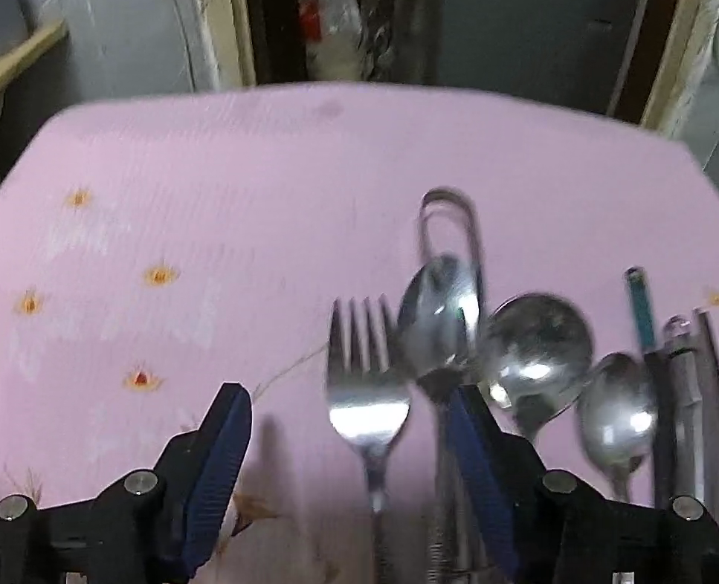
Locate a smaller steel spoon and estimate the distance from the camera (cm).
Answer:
(618,412), 13.7 cm

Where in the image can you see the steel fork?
(364,392)

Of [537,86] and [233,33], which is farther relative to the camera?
[537,86]

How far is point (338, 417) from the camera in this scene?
14.8 cm

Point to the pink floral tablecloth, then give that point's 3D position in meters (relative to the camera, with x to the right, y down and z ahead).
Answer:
[177, 221], at (-0.083, -0.032, 0.195)

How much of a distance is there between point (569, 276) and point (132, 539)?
0.19m

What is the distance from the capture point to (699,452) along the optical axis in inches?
5.00

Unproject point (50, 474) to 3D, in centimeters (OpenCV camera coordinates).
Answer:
(-11.0, 6.7, 12.8)

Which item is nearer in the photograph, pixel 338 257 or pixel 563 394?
pixel 563 394

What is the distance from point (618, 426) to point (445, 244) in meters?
0.10

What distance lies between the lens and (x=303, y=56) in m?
1.31

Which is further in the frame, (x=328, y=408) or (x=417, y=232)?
(x=417, y=232)

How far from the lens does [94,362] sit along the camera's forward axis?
0.507ft

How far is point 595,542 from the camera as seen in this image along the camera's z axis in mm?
61

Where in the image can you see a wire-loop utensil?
[450, 221]

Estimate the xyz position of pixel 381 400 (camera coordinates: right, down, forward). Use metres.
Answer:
(0.008, 0.036, 0.150)

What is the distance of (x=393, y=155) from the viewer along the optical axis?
223 mm

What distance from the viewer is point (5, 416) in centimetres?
13.7

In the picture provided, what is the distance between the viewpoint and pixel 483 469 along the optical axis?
0.09 meters

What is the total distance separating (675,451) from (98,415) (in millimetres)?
211

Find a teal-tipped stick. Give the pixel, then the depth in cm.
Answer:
(641, 307), 17.6 cm

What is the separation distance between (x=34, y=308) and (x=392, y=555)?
0.17 m
